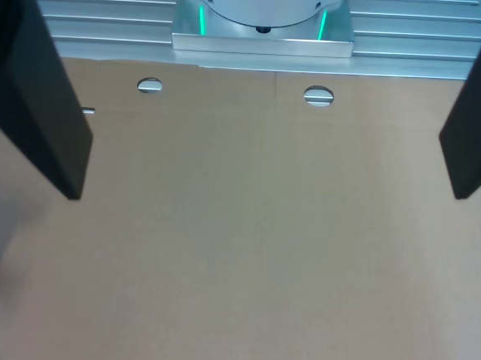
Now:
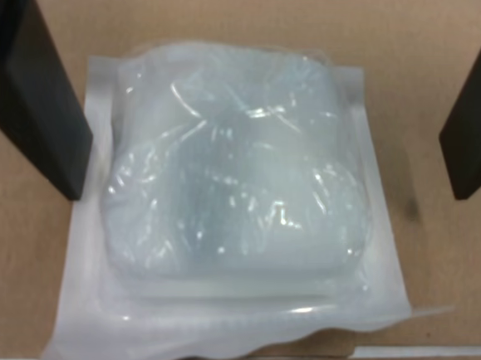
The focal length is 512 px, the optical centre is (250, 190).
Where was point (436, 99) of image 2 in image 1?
out of view
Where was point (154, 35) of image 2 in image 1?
out of view
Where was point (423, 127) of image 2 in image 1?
out of view
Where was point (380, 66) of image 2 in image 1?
out of view
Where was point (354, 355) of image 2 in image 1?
out of view
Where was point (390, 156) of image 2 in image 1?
out of view
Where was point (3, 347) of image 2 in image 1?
out of view
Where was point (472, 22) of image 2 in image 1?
out of view
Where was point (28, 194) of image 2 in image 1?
out of view
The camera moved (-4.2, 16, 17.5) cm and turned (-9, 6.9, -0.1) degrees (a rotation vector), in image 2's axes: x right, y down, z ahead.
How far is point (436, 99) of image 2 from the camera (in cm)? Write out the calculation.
Same point in image 1: out of view, so can't triangulate
Estimated depth ≈ 14.8 cm
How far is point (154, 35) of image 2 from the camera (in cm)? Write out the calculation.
Same point in image 1: out of view, so can't triangulate
Estimated depth ≈ 14.3 cm
